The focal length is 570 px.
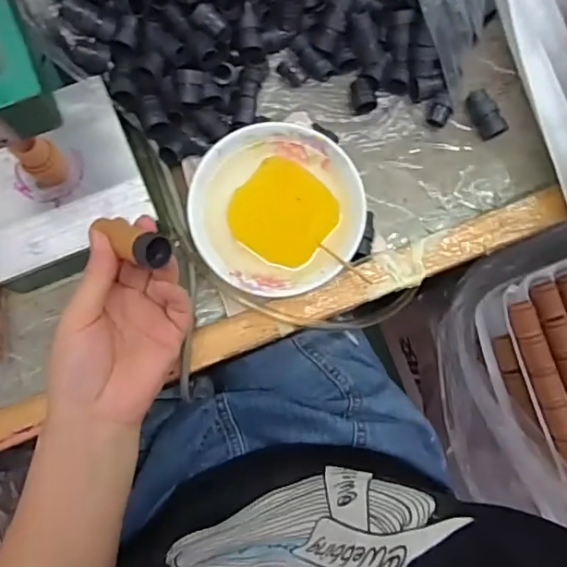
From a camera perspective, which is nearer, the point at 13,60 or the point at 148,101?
the point at 13,60

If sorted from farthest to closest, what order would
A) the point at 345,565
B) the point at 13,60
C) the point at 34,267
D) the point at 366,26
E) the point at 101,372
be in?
the point at 366,26 > the point at 34,267 > the point at 101,372 > the point at 345,565 > the point at 13,60

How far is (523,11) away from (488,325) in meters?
0.300

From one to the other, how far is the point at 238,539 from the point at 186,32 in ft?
1.198

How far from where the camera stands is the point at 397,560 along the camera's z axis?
0.906 ft

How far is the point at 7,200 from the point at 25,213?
0.60 inches

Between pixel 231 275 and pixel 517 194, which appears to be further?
pixel 517 194

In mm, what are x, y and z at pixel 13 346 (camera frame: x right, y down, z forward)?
(-214, 50, 452)

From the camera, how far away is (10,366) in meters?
0.432

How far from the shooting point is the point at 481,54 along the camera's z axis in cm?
50.0

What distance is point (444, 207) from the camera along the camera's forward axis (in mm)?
479

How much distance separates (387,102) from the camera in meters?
0.487

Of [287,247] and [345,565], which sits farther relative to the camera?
[287,247]

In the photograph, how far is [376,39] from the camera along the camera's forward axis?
465 millimetres

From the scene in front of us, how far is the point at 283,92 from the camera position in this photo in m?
0.486

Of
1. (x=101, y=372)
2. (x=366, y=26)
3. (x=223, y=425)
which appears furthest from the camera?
(x=223, y=425)

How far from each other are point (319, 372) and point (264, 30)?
0.293 metres

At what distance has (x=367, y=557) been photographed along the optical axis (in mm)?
293

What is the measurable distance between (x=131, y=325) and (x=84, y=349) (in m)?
0.046

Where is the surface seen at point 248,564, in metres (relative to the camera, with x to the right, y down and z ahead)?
(-0.019, 0.154, 0.314)

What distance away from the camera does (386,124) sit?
486 mm

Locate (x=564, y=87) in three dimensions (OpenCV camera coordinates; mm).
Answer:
(233, -163, 474)
